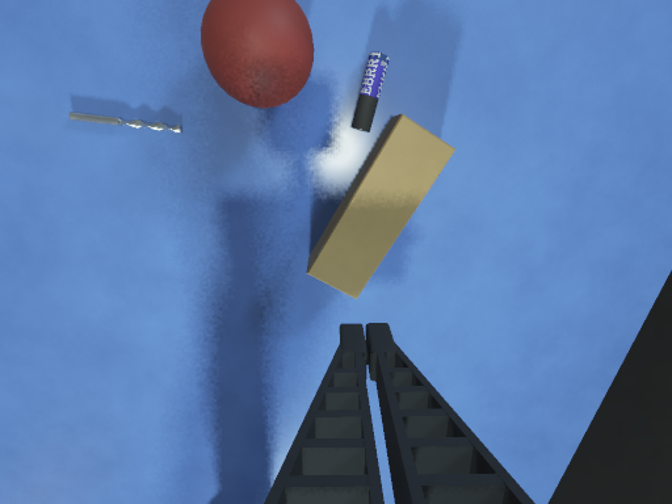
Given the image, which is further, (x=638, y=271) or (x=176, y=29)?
(x=638, y=271)

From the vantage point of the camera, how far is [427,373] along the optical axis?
325 mm

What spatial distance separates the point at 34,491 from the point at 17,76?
41.3 cm

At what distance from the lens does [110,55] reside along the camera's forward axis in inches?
9.10

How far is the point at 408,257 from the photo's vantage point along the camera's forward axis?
0.286 metres

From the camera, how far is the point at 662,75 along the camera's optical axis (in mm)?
246

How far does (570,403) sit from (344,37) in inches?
15.78

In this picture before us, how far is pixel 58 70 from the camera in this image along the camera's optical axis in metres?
0.233

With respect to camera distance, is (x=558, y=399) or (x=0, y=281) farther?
(x=558, y=399)

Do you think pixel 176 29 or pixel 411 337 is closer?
pixel 176 29

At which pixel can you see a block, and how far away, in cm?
(378, 205), 23.2 cm

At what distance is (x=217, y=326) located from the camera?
0.301 meters

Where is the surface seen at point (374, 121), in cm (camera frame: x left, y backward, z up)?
(-2.9, -25.0, 9.8)

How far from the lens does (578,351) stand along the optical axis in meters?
0.322

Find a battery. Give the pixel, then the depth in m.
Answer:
(370, 91), 0.230 m

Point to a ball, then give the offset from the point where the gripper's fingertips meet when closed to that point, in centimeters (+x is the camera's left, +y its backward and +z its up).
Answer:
(257,49), offset (5.2, -5.3, 13.8)

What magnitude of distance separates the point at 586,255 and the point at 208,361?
0.353m

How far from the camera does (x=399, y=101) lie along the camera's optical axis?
246 millimetres

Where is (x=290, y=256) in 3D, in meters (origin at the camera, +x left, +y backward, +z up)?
(0.038, -0.282, -0.004)

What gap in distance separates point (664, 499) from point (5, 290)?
83.5 centimetres
